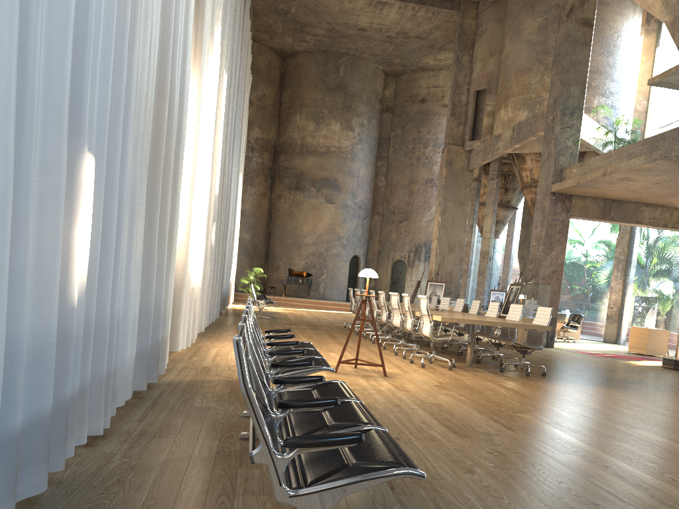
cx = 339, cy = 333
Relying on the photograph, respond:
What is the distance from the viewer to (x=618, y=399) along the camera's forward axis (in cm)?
705

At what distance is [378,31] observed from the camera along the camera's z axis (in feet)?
78.3

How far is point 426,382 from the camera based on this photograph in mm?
6903

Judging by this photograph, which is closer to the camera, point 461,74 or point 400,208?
point 461,74

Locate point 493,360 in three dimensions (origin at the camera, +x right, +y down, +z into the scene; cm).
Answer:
(268, 48, 1019)

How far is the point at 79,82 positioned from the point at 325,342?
8.30m

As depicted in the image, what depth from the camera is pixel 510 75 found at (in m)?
18.4

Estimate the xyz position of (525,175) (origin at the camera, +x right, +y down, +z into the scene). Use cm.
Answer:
(605, -512, 1896)

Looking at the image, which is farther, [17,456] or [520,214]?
[520,214]

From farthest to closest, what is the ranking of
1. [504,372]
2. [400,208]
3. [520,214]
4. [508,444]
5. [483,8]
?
1. [520,214]
2. [400,208]
3. [483,8]
4. [504,372]
5. [508,444]

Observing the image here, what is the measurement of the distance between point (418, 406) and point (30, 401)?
3704 millimetres

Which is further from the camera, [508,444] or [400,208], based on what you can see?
[400,208]

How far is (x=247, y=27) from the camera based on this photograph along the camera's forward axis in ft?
51.6

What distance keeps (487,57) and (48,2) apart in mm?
20951

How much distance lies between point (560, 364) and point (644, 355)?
19.6 feet

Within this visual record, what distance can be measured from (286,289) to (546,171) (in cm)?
1420

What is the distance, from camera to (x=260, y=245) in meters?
27.8

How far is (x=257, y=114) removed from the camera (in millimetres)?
26609

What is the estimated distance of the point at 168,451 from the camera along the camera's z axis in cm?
333

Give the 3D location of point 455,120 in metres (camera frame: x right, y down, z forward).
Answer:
(4.17, -7.65, 21.00)

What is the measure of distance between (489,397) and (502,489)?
3.14 meters

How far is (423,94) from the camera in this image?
2754 cm

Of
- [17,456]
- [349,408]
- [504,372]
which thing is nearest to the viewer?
[17,456]
